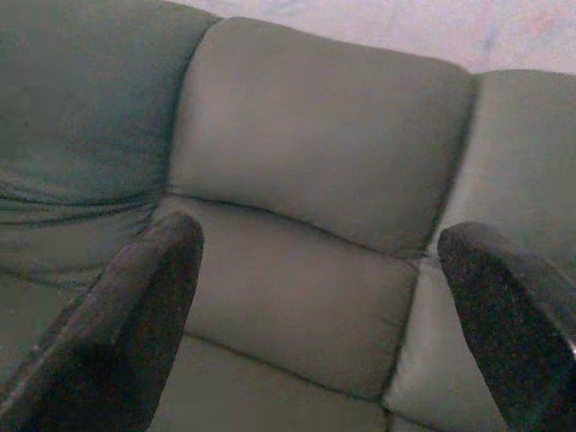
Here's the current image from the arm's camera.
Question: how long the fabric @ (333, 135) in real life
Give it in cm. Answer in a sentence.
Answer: From one end to the other, the fabric @ (333, 135) is roughly 48.9 cm.

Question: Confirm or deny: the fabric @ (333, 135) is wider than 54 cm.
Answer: No

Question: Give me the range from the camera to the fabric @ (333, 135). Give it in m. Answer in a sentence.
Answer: In this image, the depth of the fabric @ (333, 135) is roughly 0.588 m.

